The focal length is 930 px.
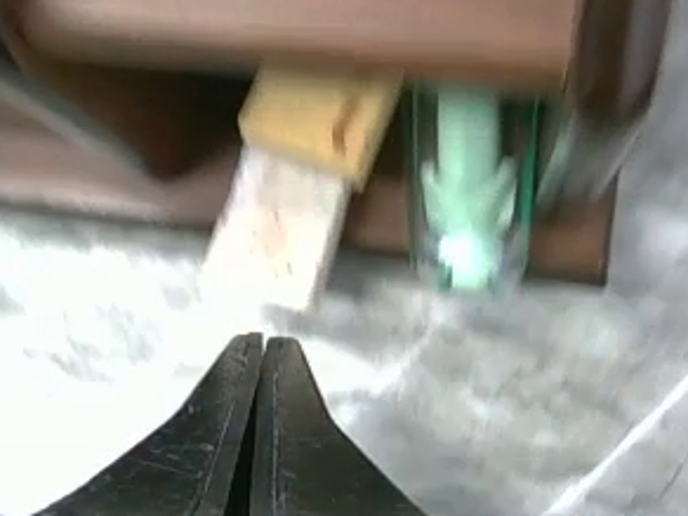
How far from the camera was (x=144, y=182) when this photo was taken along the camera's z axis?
0.606 feet

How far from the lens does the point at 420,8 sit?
105 millimetres

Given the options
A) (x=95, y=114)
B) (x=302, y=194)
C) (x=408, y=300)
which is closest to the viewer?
(x=95, y=114)

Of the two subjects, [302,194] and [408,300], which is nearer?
[302,194]

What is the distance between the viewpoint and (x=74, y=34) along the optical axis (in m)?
0.112

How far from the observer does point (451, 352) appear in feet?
0.612

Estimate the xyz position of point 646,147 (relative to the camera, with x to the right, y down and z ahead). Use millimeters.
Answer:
(60, -22, 187)

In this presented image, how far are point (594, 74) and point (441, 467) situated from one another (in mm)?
103

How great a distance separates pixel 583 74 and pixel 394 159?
7.9 cm

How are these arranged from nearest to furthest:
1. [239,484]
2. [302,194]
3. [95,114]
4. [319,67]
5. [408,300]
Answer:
[239,484]
[319,67]
[95,114]
[302,194]
[408,300]

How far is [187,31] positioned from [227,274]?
63mm

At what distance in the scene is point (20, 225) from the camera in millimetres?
203

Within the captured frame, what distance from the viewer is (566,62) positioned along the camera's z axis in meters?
0.104

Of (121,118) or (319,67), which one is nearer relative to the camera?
(319,67)

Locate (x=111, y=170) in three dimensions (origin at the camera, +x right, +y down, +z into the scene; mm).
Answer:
(-48, -18, 191)

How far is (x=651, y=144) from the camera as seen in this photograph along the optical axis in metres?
0.187

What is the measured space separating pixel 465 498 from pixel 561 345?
35mm

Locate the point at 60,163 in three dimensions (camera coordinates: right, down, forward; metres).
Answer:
(-0.060, -0.020, 0.192)

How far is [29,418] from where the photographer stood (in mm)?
197

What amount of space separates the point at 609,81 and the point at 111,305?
12.8 cm

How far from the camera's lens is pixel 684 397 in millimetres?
179

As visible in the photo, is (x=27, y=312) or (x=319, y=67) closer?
(x=319, y=67)

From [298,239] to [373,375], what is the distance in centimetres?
3.9
